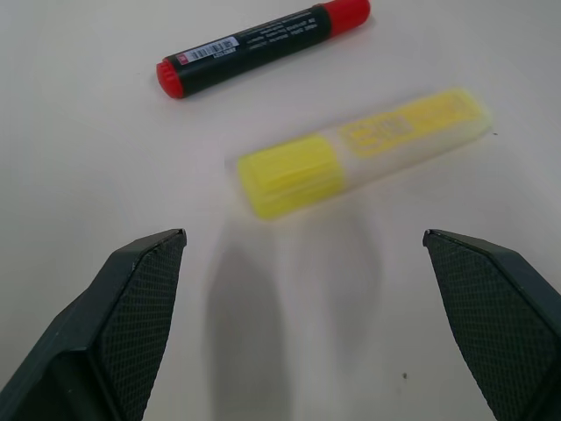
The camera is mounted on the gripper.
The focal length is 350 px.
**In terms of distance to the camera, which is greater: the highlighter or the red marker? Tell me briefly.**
Probably the red marker.

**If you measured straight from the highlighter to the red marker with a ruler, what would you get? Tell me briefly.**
Best guess: 2.9 in.

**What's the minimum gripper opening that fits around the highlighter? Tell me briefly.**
1.0 in

